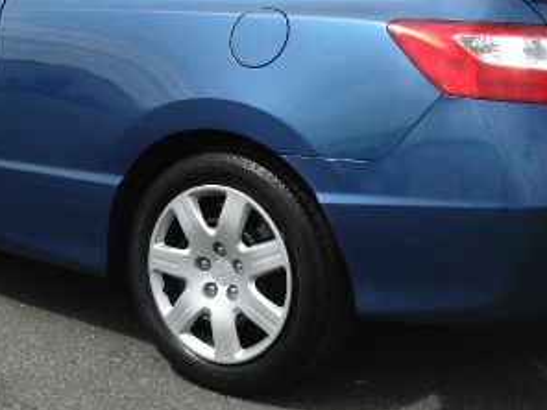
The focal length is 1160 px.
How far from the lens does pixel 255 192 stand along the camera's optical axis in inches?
126

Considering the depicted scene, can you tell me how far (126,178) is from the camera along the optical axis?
11.3 ft

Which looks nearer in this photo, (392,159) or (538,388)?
(392,159)

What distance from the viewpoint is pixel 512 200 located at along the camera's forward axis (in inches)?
114

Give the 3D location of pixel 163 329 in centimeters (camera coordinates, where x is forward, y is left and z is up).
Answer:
(346, 33, -37)

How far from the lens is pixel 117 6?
3.47 m

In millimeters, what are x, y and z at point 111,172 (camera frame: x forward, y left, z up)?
(3464, 484, 96)

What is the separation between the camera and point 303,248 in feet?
10.3

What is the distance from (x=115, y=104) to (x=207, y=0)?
0.41 meters

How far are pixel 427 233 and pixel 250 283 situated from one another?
55 cm

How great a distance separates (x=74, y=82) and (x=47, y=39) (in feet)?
0.62

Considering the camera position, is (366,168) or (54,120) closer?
(366,168)

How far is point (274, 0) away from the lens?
10.5 feet

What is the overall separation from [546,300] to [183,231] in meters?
1.01

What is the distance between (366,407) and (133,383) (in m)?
0.69

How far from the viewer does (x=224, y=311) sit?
3.33m

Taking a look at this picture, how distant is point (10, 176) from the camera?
3.70m

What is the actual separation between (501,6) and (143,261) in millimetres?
1269

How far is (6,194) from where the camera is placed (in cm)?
373

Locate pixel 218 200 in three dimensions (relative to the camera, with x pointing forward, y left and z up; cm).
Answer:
(333, 16, 1)
